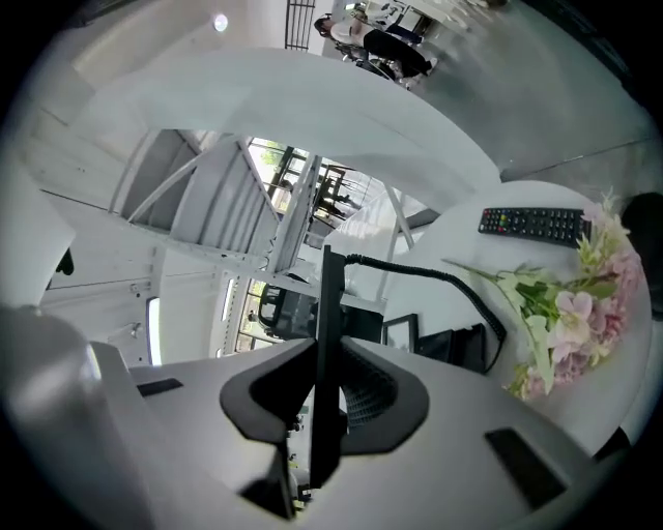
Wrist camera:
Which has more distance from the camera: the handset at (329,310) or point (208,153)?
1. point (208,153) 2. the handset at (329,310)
1

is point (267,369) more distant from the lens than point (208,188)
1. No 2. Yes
1

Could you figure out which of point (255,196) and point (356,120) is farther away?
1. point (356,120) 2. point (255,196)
2

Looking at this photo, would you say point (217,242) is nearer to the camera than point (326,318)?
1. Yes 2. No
2

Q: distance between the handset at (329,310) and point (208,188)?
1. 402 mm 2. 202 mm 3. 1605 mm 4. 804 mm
4

